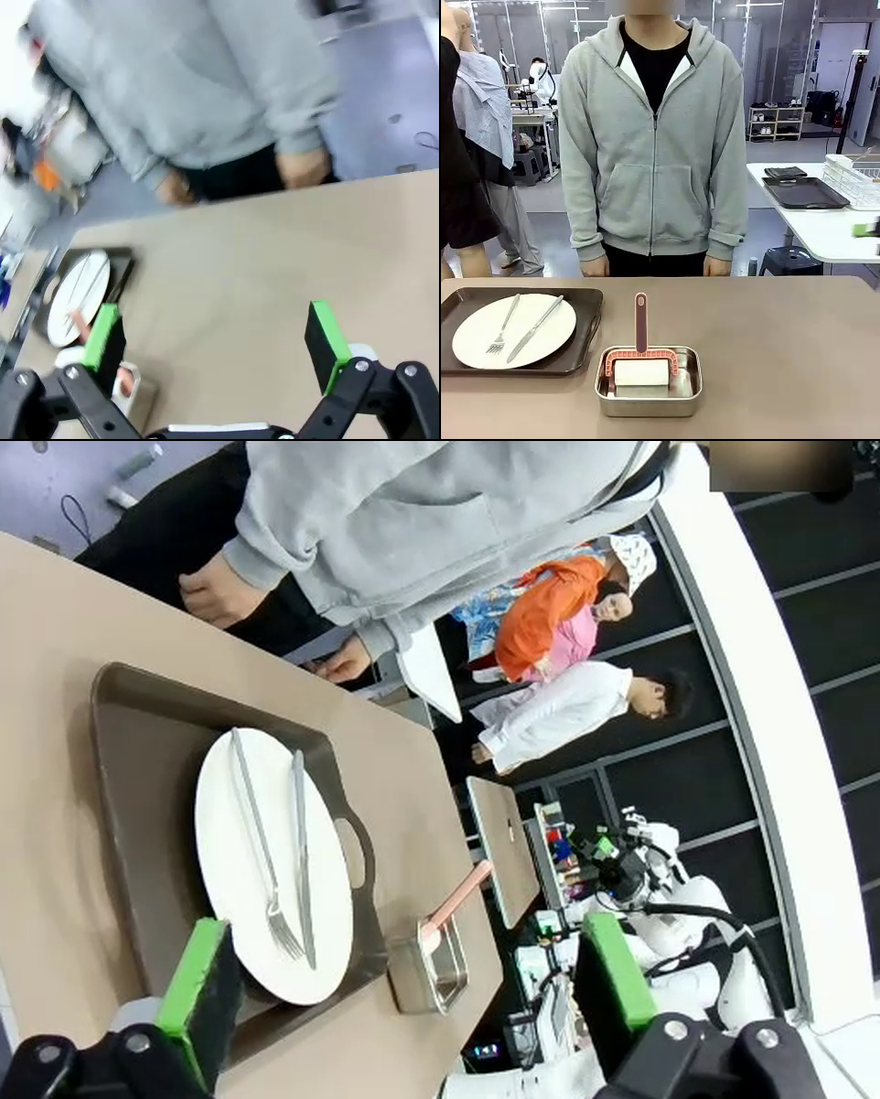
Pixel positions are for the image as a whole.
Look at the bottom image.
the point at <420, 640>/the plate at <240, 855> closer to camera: plate at <240, 855>
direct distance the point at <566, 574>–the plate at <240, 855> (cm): 186.1
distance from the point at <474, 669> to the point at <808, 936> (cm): 352.8
